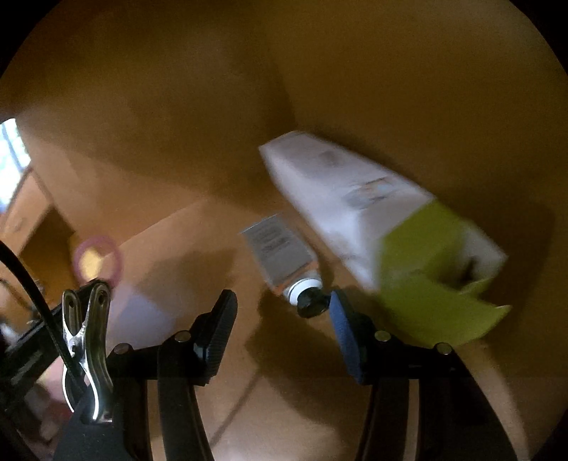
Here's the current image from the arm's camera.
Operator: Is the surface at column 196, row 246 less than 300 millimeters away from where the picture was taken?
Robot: yes
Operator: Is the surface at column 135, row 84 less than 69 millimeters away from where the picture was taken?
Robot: no
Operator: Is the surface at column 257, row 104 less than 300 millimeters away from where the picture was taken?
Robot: yes
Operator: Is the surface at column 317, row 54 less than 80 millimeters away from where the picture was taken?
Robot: no
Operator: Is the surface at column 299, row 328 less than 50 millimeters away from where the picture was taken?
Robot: no
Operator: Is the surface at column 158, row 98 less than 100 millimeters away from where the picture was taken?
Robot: no
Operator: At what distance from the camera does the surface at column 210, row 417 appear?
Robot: The z-distance from the camera to the surface at column 210, row 417 is 96 millimeters.
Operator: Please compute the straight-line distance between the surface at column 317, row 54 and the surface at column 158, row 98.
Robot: Between the surface at column 317, row 54 and the surface at column 158, row 98, the distance is 187 millimeters.
